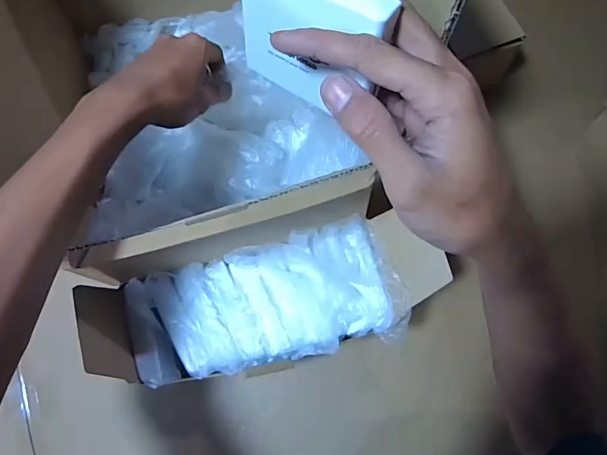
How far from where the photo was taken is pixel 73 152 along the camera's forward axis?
0.231 m

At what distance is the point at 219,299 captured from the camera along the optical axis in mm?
353

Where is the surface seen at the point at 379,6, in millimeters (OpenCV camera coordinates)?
(39, -100, 186)

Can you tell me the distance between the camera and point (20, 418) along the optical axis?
407mm

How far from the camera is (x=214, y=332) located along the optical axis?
1.130 feet

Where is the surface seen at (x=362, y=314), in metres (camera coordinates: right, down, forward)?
(0.048, 0.070, 0.348)

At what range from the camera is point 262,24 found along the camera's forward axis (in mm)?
225

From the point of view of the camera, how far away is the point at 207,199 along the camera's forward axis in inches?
17.77

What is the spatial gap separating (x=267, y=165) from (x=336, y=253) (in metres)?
0.124

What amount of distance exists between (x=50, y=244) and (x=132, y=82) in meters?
0.126

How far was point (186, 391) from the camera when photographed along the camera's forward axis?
0.428 m

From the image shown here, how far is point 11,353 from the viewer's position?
7.88 inches

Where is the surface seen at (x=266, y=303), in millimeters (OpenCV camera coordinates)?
(-28, 61, 354)

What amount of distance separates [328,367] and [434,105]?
0.309m

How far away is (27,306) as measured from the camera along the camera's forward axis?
0.203 metres
